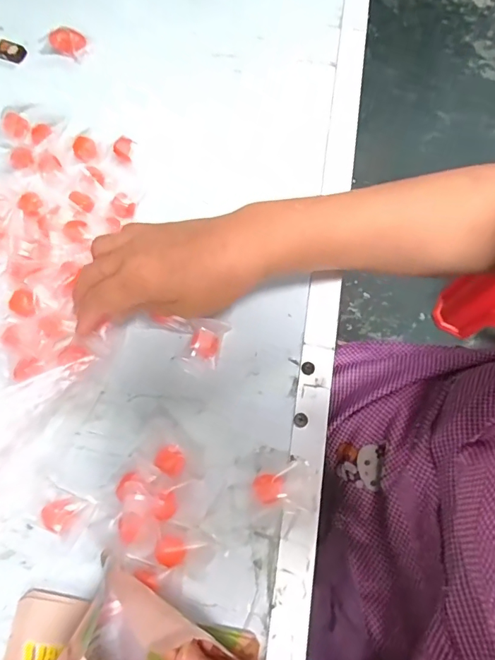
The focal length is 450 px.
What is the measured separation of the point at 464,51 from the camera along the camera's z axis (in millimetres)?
1336

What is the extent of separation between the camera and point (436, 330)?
3.268 feet

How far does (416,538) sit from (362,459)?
7.1cm

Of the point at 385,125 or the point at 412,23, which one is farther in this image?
the point at 412,23

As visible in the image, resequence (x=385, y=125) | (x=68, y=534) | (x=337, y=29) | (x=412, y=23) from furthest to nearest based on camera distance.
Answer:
(x=412, y=23)
(x=385, y=125)
(x=337, y=29)
(x=68, y=534)

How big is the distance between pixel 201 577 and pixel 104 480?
9.4 centimetres

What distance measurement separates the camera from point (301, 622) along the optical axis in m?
0.288

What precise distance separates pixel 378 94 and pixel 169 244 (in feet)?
3.863

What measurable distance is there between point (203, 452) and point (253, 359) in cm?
7.8

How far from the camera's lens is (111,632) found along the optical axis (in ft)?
0.921

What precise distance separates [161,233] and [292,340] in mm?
127

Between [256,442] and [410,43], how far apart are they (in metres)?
1.453

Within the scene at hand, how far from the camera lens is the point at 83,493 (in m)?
0.318

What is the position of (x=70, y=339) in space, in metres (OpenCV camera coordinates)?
(-0.135, 0.007, 0.344)

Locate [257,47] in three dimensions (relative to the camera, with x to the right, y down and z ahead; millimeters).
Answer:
(10, -276, 442)

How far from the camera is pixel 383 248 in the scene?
0.313 m

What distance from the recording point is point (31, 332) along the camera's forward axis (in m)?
0.337

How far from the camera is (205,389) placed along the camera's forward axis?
1.107 ft

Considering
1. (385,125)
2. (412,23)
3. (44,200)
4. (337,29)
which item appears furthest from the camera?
(412,23)

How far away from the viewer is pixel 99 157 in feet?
1.313

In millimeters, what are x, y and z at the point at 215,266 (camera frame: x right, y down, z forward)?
(-21, -41, 291)

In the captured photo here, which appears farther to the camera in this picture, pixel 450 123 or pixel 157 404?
pixel 450 123

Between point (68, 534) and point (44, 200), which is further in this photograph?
point (44, 200)
